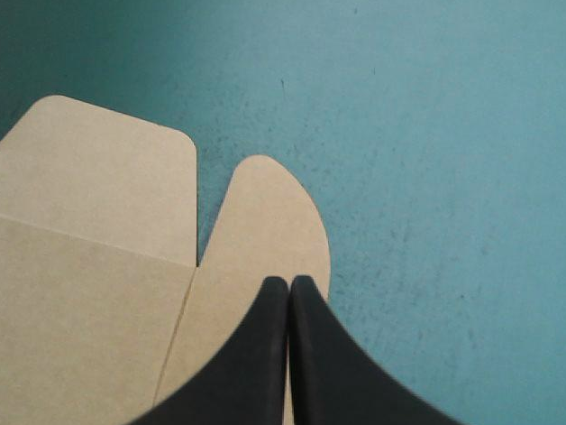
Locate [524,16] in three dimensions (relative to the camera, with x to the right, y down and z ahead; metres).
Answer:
(0.207, -0.168, 0.379)

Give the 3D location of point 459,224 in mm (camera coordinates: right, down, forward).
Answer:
(138, 9, 352)

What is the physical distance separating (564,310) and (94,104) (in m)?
0.40

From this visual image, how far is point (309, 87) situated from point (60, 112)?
19.6 cm

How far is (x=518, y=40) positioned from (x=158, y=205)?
328 millimetres

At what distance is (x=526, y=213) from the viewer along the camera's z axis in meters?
0.35

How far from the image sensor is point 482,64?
1.214 ft

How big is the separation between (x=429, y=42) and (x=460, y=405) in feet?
0.93

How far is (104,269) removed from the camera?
33.2 centimetres

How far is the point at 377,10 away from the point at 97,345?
342 millimetres

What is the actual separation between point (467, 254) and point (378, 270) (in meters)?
0.07

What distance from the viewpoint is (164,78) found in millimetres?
352

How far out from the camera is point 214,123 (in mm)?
350

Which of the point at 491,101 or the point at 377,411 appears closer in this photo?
the point at 377,411

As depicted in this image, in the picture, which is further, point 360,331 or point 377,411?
point 360,331

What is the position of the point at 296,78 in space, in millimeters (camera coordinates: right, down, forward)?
(11, -110, 359)

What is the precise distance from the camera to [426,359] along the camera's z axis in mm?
338

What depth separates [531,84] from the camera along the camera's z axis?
370 mm

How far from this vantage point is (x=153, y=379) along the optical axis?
32.4 centimetres

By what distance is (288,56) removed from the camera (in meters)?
0.36
